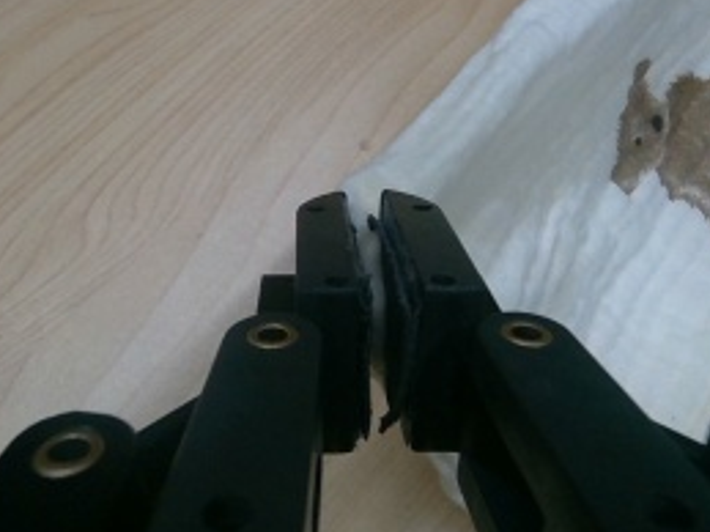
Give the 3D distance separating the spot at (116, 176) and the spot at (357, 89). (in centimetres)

approximately 9 centimetres

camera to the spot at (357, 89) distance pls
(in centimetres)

approximately 21 centimetres

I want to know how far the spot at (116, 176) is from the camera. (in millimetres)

approximately 193 millimetres

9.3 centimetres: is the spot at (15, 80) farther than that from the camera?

yes

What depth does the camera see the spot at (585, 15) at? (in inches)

approximately 9 inches

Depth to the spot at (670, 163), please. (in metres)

approximately 0.20 metres

